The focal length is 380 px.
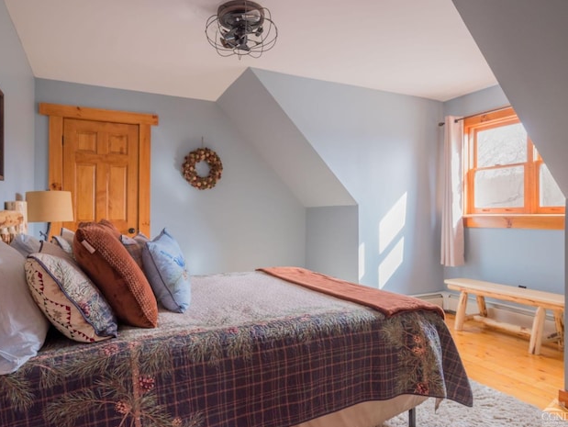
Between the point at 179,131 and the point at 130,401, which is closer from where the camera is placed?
the point at 130,401

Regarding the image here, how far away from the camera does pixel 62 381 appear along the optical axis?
116 centimetres

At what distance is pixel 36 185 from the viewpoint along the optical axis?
351 centimetres

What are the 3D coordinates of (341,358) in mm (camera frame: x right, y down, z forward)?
(250, 626, 1628)

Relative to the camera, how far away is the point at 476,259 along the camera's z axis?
4.03m

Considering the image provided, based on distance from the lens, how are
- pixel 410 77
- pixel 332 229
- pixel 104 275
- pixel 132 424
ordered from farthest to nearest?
pixel 332 229, pixel 410 77, pixel 104 275, pixel 132 424

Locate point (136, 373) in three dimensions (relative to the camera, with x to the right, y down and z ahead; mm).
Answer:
(-496, 536, 1261)

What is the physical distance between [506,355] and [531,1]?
2569mm

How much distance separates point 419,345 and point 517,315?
239cm

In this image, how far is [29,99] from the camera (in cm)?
323

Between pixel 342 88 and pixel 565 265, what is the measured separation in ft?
7.94

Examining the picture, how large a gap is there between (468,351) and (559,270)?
3.59ft

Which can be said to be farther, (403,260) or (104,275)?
(403,260)

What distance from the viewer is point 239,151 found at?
4.43 m

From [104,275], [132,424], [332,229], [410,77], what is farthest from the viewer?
[332,229]

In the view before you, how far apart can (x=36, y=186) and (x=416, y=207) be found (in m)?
3.87

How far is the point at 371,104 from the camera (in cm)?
391

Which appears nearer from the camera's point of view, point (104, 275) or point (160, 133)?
point (104, 275)

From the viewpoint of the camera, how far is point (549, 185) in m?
3.42

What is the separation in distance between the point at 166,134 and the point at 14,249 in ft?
8.88

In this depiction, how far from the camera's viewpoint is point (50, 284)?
1.24 m

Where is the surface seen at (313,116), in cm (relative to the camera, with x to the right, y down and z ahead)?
(28, -94, 363)

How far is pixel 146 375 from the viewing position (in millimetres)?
1272
